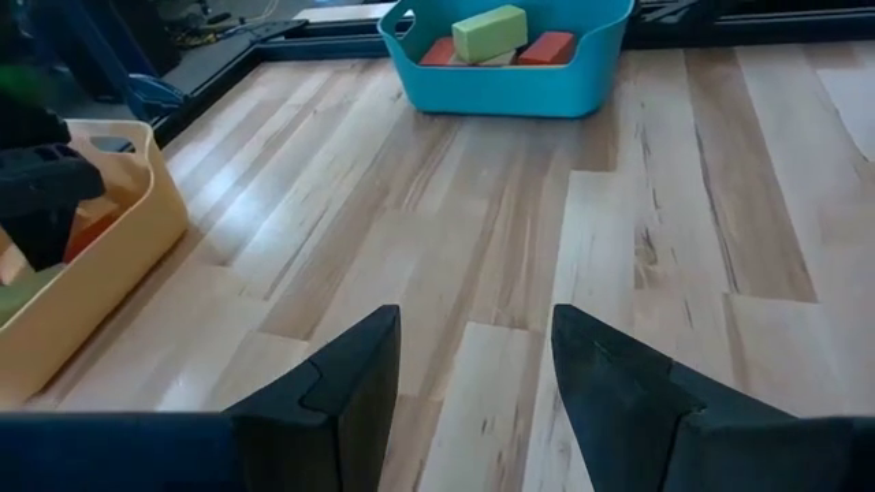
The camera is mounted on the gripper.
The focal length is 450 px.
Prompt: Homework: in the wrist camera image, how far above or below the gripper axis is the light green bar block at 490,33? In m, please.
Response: Up by 0.102m.

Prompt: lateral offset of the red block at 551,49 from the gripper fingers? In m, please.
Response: Right by 0.088m.

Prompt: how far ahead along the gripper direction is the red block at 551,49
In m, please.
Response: 0.334m.

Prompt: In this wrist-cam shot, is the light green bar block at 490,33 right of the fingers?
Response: Yes.

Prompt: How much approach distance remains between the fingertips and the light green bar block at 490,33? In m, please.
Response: 0.333m.

